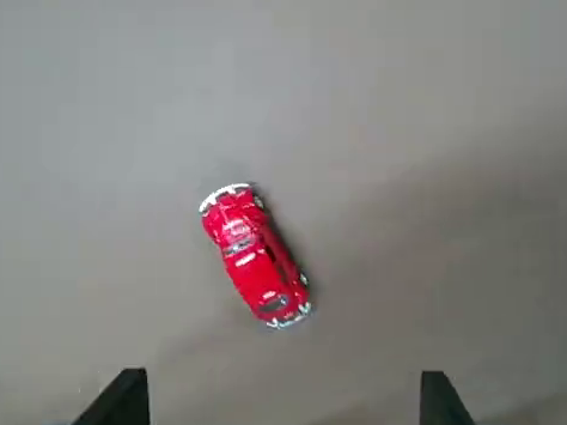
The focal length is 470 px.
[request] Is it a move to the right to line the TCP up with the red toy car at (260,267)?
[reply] no
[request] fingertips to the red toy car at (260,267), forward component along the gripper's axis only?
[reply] 18.2 centimetres
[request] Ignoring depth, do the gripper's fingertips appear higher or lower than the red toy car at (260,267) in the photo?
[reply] lower
